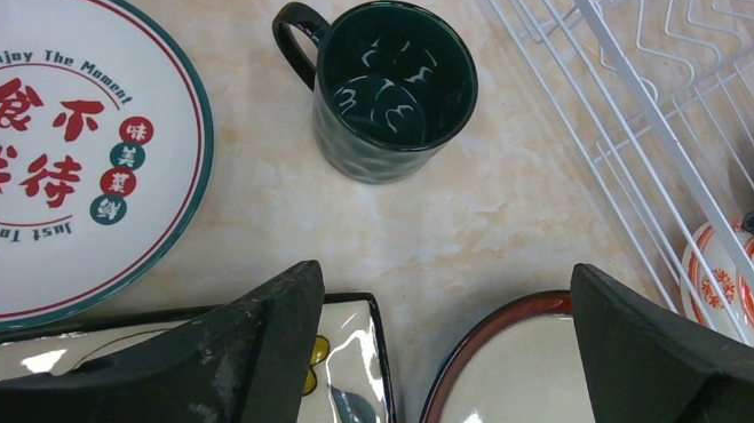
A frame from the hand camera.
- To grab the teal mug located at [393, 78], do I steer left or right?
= left
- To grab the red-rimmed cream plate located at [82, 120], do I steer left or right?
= left
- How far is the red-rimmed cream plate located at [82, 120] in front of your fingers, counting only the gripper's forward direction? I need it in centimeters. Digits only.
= 14.4
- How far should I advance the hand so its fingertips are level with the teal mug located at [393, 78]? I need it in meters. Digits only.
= 0.208
